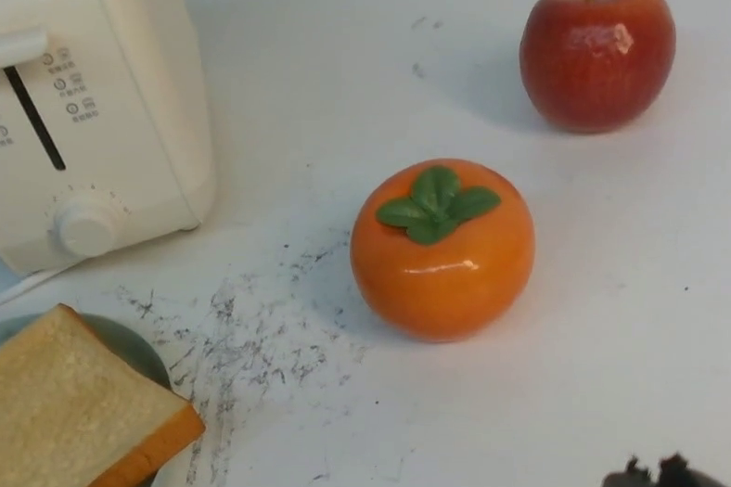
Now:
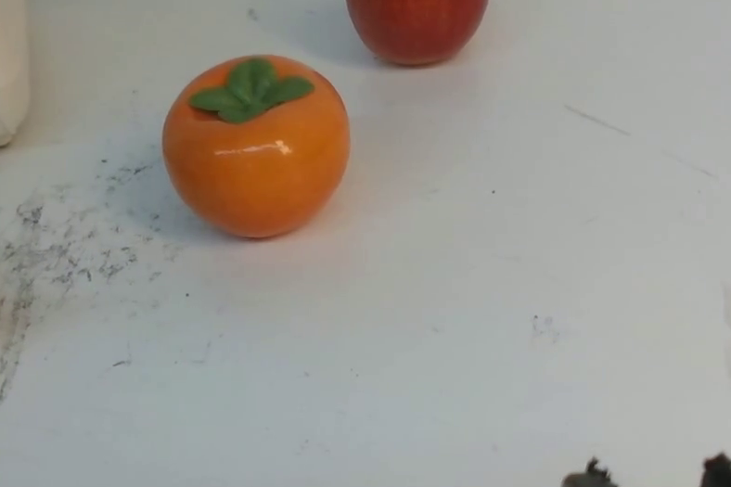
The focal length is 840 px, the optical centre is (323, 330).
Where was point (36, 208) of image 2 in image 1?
[228, 299]
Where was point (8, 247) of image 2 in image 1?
[207, 342]
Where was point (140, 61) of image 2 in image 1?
[311, 129]
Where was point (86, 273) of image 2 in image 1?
[280, 373]
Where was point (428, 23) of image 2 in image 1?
[608, 96]
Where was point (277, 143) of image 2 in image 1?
[466, 262]
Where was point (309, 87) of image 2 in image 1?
[495, 200]
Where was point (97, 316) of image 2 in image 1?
[294, 423]
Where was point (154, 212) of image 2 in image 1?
[338, 306]
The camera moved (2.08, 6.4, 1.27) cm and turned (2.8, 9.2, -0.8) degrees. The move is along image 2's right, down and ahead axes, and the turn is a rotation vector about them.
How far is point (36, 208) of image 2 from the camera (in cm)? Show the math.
Match in image 1: (228, 299)
Lens distortion: small
Corrected for the turn = (228, 299) rotated by (-2.8, -9.2, 0.8) degrees = (88, 337)
Shift in y = 337 - 208 = 129 px
Pixels from centre = 337 - 330 = 7 px
Depth = (focal length * move down - pixels from centre * move ahead) / shift = (840 * 6.4 - 7 * 1.27) / 129 = (5376 - 8.89) / 129 = 5367.11 / 129 = 41.6 cm
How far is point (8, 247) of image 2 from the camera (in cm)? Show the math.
Match in image 1: (207, 342)
Lens distortion: small
Corrected for the turn = (207, 342) rotated by (-2.8, -9.2, 0.8) degrees = (64, 382)
Shift in y = 382 - 247 = 135 px
Pixels from centre = 382 - 330 = 52 px
Depth = (focal length * move down - pixels from centre * move ahead) / shift = (840 * 6.4 - 52 * 1.27) / 135 = (5376 - 66.04) / 135 = 5309.96 / 135 = 39.3 cm
